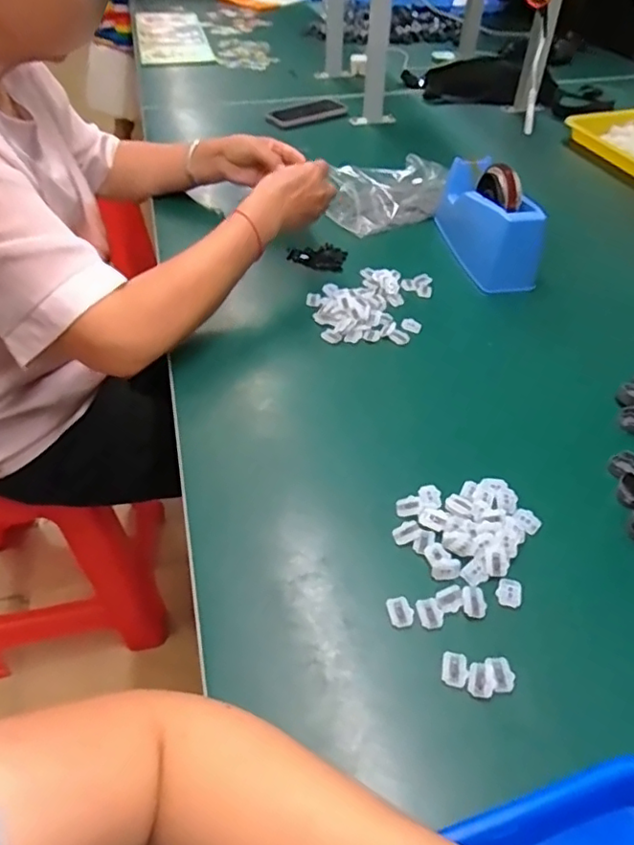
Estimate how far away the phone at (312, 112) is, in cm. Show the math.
Edge pixels: (268, 122), (345, 105)
Real size across the line of sight ≈ 15.7 cm
Size in pixels = √((345 - 268)² + (122 - 105)²) = 79 px
Focal length ≈ 580 px
Depth = focal length × real size / size in pixels = 580 × 15.7 / 79 = 115.3 cm
